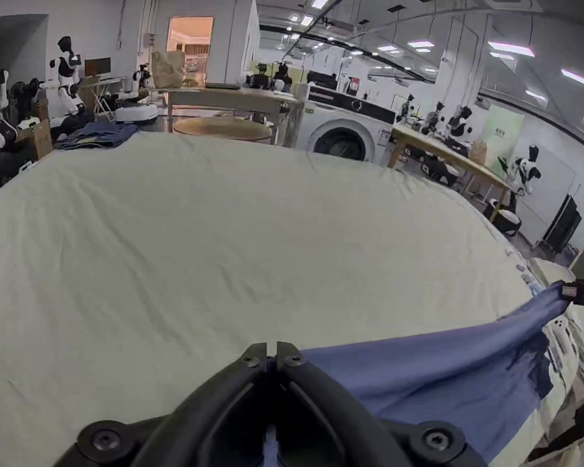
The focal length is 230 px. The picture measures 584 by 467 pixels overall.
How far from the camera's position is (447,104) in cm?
480.5

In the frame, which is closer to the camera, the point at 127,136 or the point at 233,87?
the point at 127,136

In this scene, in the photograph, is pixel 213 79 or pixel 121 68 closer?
pixel 121 68

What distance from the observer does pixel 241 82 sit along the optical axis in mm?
2228

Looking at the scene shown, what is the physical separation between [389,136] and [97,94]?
445.2 cm

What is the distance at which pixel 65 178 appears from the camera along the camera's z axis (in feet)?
1.29

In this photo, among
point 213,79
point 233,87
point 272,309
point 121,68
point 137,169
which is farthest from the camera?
point 213,79

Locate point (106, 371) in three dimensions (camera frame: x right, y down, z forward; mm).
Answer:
(-188, 143, 158)

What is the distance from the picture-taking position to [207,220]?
402mm

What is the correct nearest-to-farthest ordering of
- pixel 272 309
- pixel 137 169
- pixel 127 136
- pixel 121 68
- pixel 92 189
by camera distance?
pixel 272 309
pixel 92 189
pixel 137 169
pixel 127 136
pixel 121 68

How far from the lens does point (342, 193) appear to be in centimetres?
64.1

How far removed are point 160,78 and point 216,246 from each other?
4.294 ft

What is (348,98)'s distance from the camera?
1198 millimetres

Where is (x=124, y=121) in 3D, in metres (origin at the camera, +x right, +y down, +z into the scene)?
(-2.476, -1.749, 2.645)

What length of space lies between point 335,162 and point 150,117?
3.41 metres

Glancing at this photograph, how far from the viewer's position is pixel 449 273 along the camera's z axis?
464 millimetres

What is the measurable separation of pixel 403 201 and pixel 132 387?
2.661 ft

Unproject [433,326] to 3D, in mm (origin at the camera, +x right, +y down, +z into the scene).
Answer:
(240, 152, 326)

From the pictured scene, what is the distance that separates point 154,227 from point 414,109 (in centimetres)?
732.3

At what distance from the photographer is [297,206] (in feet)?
1.72

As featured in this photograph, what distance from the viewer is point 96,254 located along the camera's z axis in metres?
0.27

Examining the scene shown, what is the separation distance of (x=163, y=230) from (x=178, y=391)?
0.26m

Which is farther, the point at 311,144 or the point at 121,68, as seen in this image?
the point at 121,68
